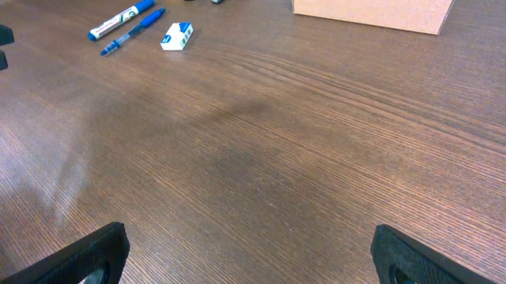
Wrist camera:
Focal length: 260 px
how far is the box @ x=179, y=31 off the gripper line vertically in the hand cam -> up 6.1 cm
In the photo, does the box @ x=179, y=31 appear to the left of the hand? Write 1 for yes and 0 for no. -> 1
How far forward, along the gripper's axis, is the box @ x=179, y=31 from the tips of the jaws? -> roughly 34.7 cm
